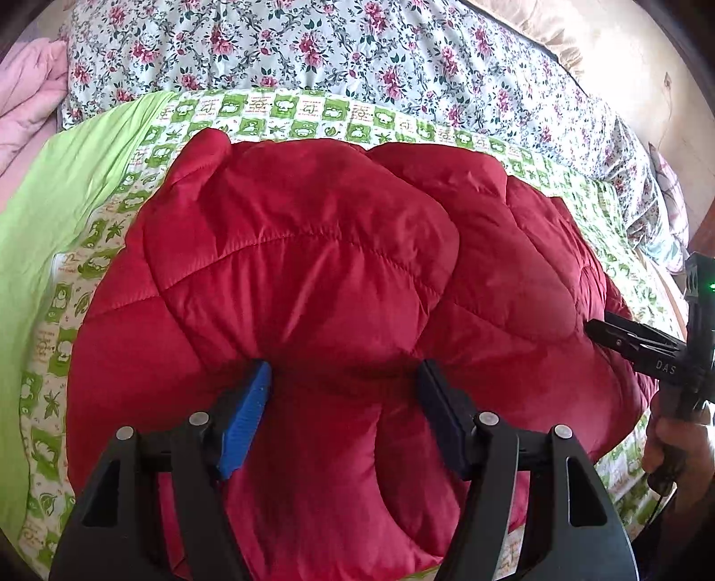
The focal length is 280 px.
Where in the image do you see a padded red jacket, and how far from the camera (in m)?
[313, 268], 0.114 m

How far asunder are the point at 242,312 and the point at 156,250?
5.7 cm

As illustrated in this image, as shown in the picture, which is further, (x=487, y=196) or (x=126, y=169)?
(x=126, y=169)

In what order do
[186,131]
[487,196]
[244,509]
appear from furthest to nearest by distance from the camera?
[186,131] → [487,196] → [244,509]

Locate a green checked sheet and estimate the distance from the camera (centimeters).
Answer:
[313, 107], 36.2 centimeters

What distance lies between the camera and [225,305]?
0.102 m

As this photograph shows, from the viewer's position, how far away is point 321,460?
79mm

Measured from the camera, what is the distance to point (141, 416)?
2.95 inches

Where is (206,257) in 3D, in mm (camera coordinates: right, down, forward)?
(-61, -16, 111)

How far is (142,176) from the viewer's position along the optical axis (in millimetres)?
272

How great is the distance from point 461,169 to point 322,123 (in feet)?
0.895

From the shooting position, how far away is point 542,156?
450 mm

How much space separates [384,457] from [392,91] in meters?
0.507

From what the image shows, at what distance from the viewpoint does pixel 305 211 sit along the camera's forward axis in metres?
0.127

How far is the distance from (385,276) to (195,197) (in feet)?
0.368

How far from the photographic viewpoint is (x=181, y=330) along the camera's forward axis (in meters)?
0.096

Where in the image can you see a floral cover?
(313,45)

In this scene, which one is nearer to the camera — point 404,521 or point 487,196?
point 404,521

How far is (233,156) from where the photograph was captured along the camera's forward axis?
0.527 ft

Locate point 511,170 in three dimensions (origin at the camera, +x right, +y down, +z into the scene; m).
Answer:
(0.319, -0.233, 0.419)
